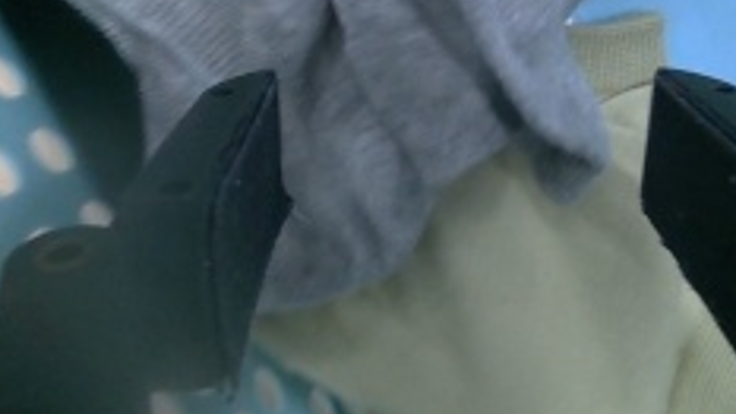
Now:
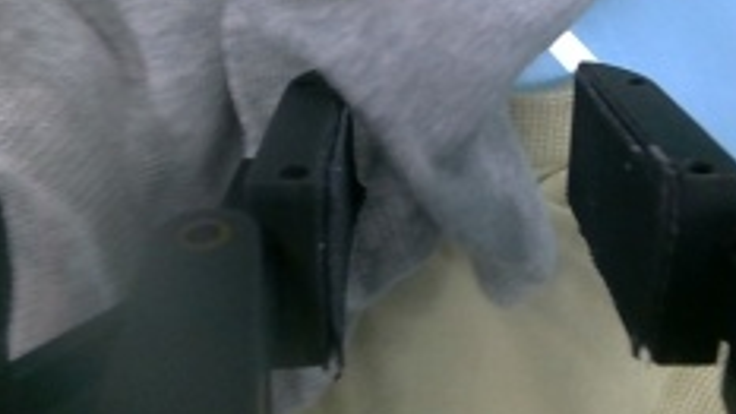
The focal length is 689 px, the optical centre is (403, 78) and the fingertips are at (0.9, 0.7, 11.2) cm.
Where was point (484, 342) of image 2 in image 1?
[540, 251]
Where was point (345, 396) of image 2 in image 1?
[411, 289]
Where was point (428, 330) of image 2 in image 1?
[488, 236]
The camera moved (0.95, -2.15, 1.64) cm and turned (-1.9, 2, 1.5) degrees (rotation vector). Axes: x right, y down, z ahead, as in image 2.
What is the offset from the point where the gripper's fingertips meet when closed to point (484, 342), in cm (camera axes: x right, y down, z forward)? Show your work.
Match in image 1: (540, 251)
Lens distortion: small
Without the rotation = (540, 251) rotated by (1.9, -2, -1.5) degrees = (518, 223)
Disparity in y = 223 - 342 = -119 px
Pixels from centre = 223 - 78 = 145 px
Depth = (focal length × move down - pixels from centre × move ahead) / disparity = (689 × (-2.15) - 145 × 1.64) / (-119) = (-1481.35 - 237.8) / (-119) = -1719.15 / (-119) = 14.4 cm
Right of the camera = (x - centre x) × depth / focal length = (484 - 403) × 14.4 / 689 = 1.7 cm
Down from the camera = (y - centre y) × depth / focal length = (342 - 78) × 14.4 / 689 = 5.5 cm
Offset = (right, down, depth) - fingertips = (1.7, 5.5, 14.4) - (0.9, 0.7, 11.2) = (0.8, 4.8, 3.2) cm
Between the fingers? no
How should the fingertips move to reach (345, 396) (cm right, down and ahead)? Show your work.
Match in image 1: (411, 289)
Lens distortion: small
Without the rotation = (411, 289) rotated by (1.9, -2, -1.5) degrees = (392, 264)
Disparity in y = 264 - 396 = -132 px
Pixels from centre = 264 - 78 = 186 px
Depth = (focal length × move down - pixels from centre × move ahead) / disparity = (689 × (-2.15) - 186 × 1.64) / (-132) = (-1481.35 - 305.04) / (-132) = -1786.39 / (-132) = 13.5 cm
Right of the camera = (x - centre x) × depth / focal length = (345 - 403) × 13.5 / 689 = -1.1 cm
Down from the camera = (y - centre y) × depth / focal length = (396 - 78) × 13.5 / 689 = 6.2 cm
Offset = (right, down, depth) - fingertips = (-1.1, 6.2, 13.5) - (0.9, 0.7, 11.2) = (-2.0, 5.5, 2.3) cm
Between the fingers? no
